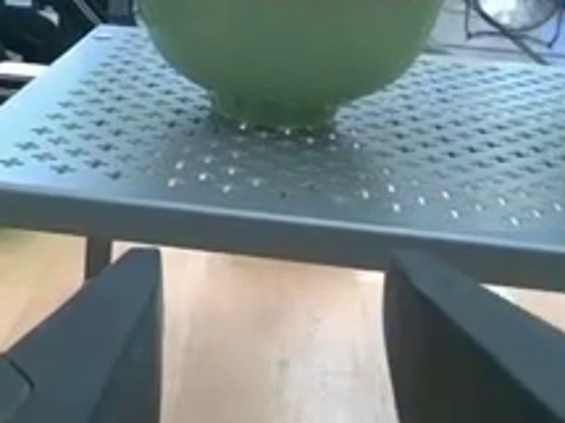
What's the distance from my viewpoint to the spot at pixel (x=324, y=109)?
309 mm.

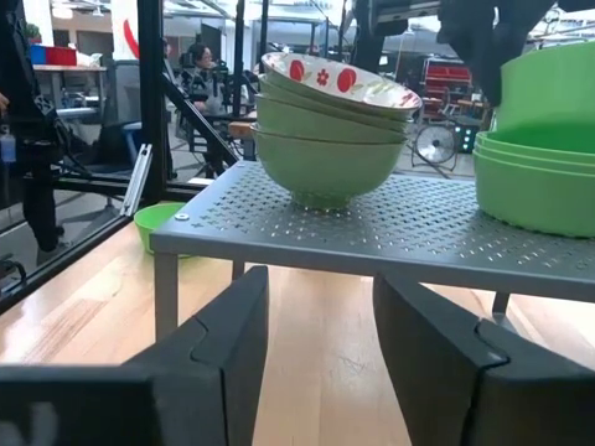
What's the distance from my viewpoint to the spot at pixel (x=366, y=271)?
231 mm.

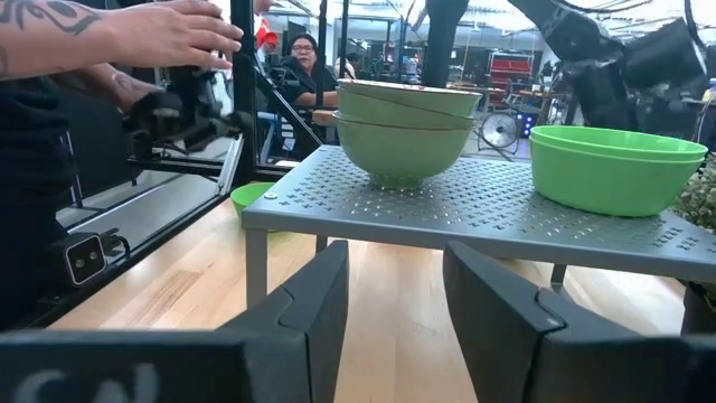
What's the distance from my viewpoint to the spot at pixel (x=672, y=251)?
226 mm.

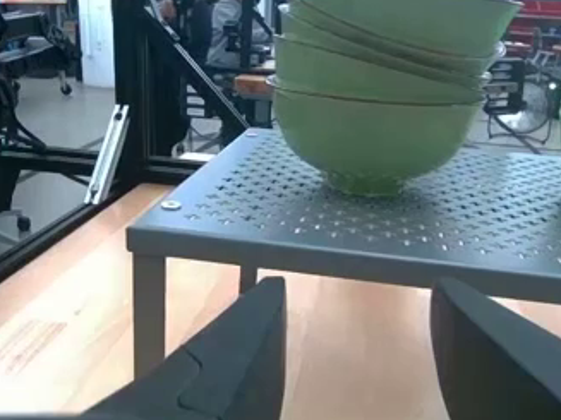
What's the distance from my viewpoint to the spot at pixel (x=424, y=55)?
268 mm.

